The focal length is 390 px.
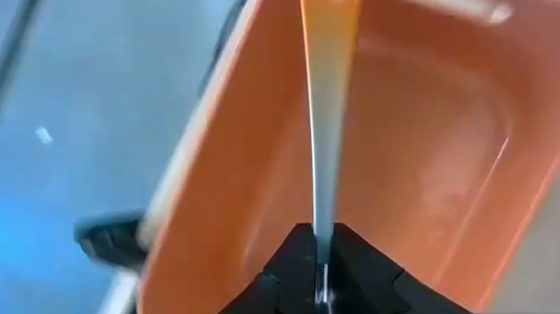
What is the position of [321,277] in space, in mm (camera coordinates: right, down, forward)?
(10, 28, 89)

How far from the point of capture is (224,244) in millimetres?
227

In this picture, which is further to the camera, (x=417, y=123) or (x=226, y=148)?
(x=417, y=123)

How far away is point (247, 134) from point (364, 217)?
3.29 inches

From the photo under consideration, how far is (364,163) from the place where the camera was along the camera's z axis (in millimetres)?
226

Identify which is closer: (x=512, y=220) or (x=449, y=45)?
(x=512, y=220)

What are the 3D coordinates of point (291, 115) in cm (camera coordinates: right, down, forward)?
(0.7, -2.4, 23.2)

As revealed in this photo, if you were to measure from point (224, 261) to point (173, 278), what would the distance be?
4.3cm

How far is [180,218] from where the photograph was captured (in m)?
0.184

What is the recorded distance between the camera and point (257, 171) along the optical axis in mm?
232

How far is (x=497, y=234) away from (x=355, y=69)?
0.384 ft

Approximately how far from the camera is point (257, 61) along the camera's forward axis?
7.15 inches

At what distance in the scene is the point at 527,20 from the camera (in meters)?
0.157

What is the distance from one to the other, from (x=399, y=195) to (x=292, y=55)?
9.9 cm

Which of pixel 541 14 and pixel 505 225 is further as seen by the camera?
pixel 505 225

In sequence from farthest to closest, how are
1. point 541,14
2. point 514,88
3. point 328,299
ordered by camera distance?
point 514,88 → point 541,14 → point 328,299

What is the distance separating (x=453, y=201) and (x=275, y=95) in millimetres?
114

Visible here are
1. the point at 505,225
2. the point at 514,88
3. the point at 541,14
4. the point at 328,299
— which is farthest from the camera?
the point at 514,88

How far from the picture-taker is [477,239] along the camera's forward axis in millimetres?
198

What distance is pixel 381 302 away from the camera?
0.062 m

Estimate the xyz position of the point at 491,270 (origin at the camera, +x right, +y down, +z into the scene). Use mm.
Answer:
(91, 49, 162)

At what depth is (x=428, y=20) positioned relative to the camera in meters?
0.196

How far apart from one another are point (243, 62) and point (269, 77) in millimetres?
26
